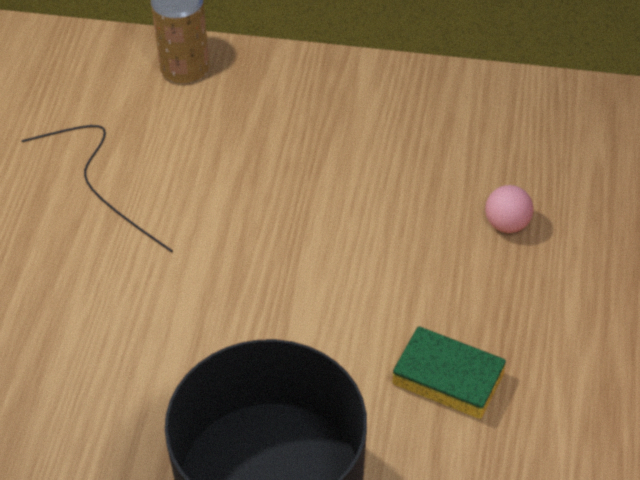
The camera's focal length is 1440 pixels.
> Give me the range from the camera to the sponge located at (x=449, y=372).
5.1 feet
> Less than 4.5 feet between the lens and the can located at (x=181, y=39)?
no
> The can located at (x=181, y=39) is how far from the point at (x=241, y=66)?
0.4 feet
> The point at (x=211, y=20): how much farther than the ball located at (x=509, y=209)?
4.1 feet
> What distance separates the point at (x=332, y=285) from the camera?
5.5 feet
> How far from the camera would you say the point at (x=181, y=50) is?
6.0 feet
